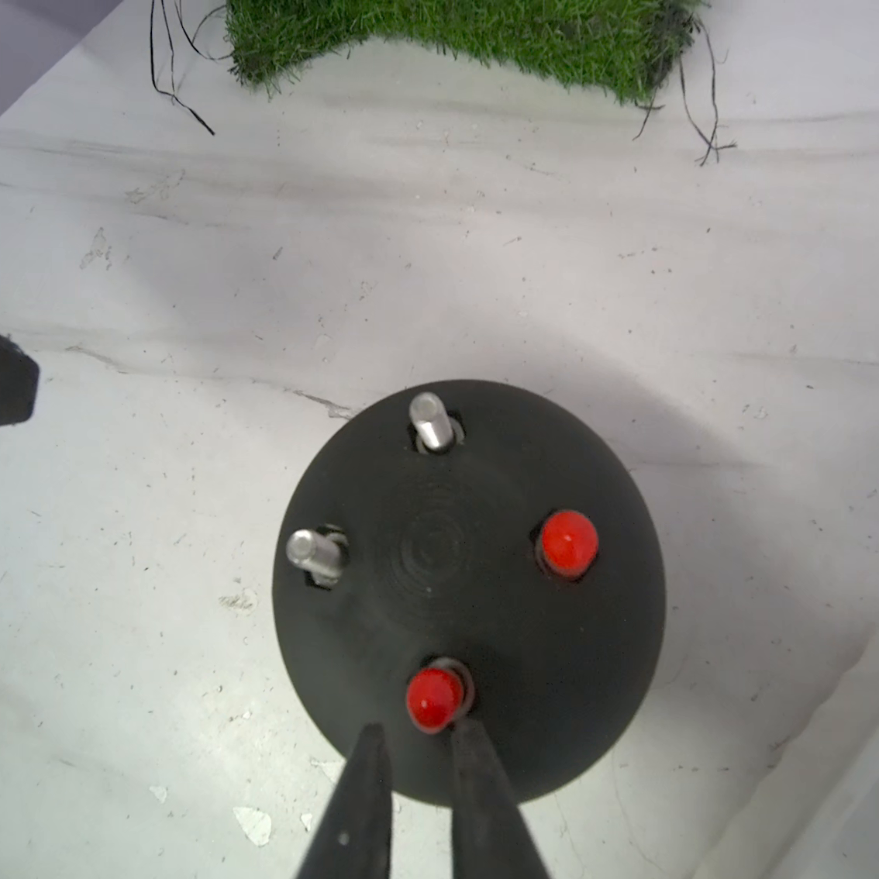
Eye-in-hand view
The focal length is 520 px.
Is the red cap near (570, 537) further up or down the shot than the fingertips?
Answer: In the shot, the red cap near (570, 537) appears further up.
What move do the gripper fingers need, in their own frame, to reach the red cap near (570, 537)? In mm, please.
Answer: Measured from the fingertips in the gripper frame, the red cap near (570, 537) lies 30 mm to the right, 28 mm up and 24 mm forward.
